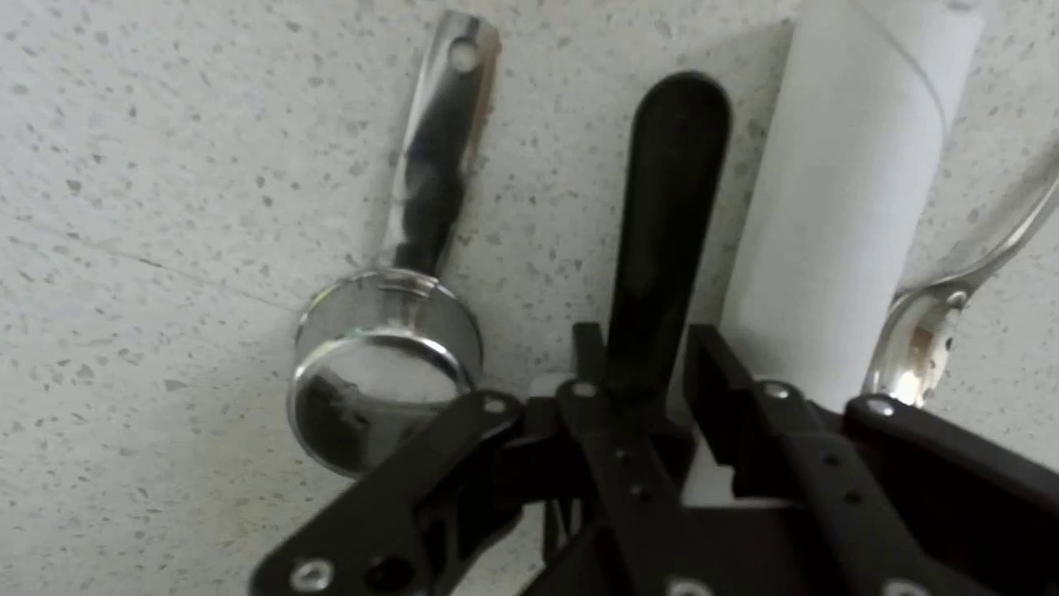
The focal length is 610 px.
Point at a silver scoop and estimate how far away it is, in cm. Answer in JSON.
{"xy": [385, 368], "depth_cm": 14.7}
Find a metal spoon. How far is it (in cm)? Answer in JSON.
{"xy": [917, 339], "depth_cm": 20.4}
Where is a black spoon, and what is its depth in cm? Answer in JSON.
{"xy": [674, 199], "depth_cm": 16.0}
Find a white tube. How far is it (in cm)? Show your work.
Pixel: (835, 199)
Opposite edges: (761, 160), (922, 210)
Size in the image = √((922 - 761)² + (210 - 160)²) = 169 px
True size ≈ 4.2 cm
Distance from the camera = focal length · true size / size in the image = 610 · 4.2 / 169 = 15.2 cm
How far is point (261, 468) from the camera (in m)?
0.19
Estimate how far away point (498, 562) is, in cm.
23.2
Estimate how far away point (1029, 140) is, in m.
0.19
